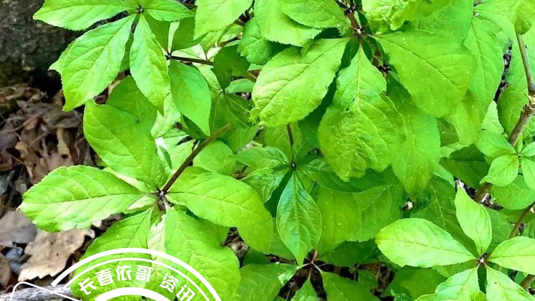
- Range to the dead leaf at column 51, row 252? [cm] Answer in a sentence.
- The image puts the dead leaf at column 51, row 252 at a depth of 43.7 centimetres.
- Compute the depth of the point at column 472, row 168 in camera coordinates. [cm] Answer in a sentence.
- In this image, the depth of the point at column 472, row 168 is roughly 31.6 centimetres.
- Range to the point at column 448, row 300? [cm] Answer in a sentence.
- In camera coordinates, the point at column 448, row 300 has a depth of 23.7 centimetres.
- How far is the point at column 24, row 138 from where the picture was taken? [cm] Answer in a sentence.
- In camera coordinates, the point at column 24, row 138 has a depth of 47.1 centimetres.
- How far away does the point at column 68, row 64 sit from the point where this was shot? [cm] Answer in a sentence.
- The scene depth at the point at column 68, row 64 is 25.4 centimetres.
